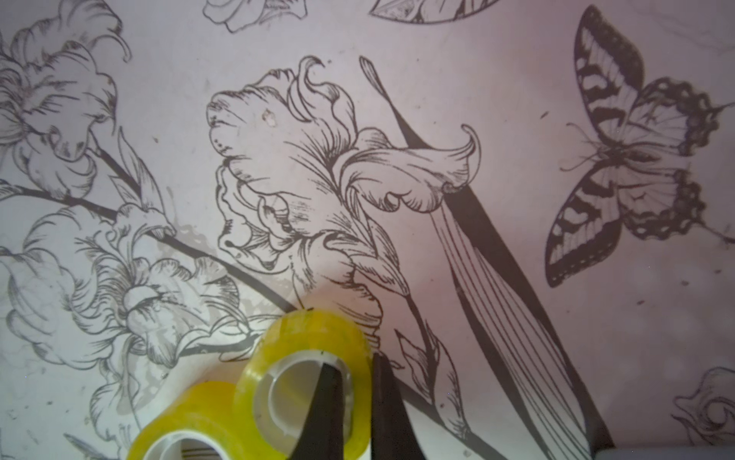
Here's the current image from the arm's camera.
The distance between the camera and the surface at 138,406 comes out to 10.9cm.
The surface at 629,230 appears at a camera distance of 9.7cm.
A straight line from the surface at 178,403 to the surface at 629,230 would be 17.9cm long.
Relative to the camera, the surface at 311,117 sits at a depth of 10.4cm.
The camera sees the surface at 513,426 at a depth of 9.9cm.
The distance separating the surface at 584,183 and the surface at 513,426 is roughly 9.1cm.
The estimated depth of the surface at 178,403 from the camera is 9.6cm.
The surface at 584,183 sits 9.7cm from the camera.
